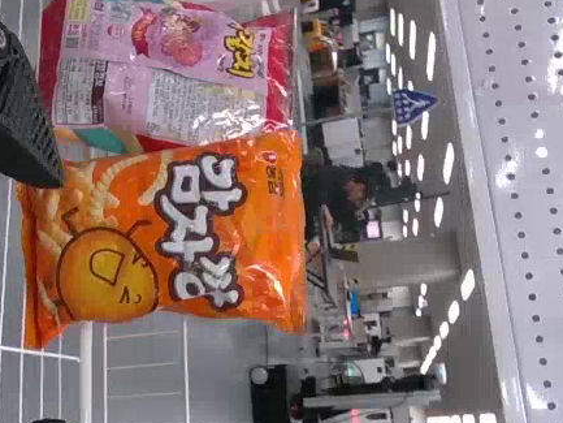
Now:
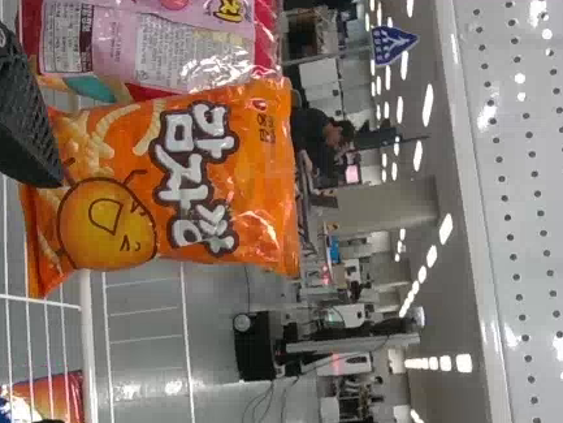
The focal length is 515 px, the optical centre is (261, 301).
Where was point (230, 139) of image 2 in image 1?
[238, 191]
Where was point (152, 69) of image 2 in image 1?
[163, 122]
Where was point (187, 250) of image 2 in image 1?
[189, 303]
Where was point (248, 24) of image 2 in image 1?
[261, 79]
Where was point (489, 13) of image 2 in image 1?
[505, 70]
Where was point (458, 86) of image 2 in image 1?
[474, 141]
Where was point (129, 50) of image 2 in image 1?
[141, 103]
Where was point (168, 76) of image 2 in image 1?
[179, 128]
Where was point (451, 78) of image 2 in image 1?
[467, 133]
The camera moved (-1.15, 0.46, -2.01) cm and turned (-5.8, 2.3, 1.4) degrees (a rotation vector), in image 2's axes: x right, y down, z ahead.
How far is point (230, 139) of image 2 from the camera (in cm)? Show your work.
Match in image 1: (238, 191)
Lens distortion: small
With the camera's turn undone = (238, 191) rotated by (5.8, -2.3, -1.4) degrees = (213, 136)
Shift in x = 213 - 230 = -17 px
Pixels from centre = 213 - 261 = -48 px
Depth = (focal length * move right - pixels from centre * move ahead) / shift = (515 * (-1.15) - (-48) * (-2.01)) / (-17) = (-592.25 - 96.48) / (-17) = -688.73 / (-17) = 40.5 cm
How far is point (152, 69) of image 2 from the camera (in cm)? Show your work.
Match in image 1: (163, 122)
Lens distortion: small
With the camera's turn undone = (163, 122) rotated by (5.8, -2.3, -1.4) degrees = (132, 62)
Shift in x = 132 - 152 = -20 px
Pixels from centre = 132 - 261 = -129 px
Depth = (focal length * move right - pixels from centre * move ahead) / shift = (515 * (-1.15) - (-129) * (-2.01)) / (-20) = (-592.25 - 259.29) / (-20) = -851.54 / (-20) = 42.6 cm
